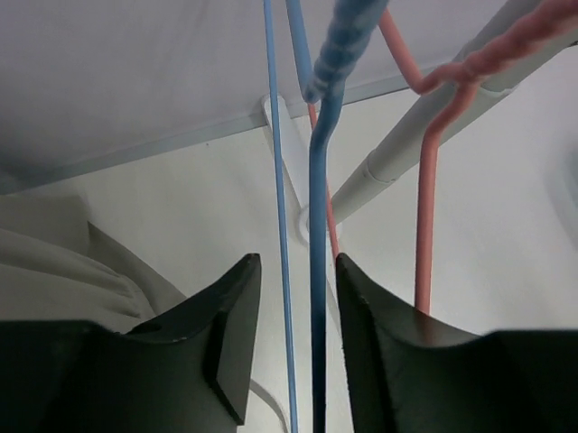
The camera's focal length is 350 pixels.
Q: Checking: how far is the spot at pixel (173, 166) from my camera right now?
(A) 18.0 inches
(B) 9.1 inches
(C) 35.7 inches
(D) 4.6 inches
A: A
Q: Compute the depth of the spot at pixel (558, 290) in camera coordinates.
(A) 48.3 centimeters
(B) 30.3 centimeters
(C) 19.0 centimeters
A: A
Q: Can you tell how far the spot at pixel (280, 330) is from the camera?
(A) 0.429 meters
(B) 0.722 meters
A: A
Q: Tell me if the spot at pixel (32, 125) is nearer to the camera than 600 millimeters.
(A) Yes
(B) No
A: A
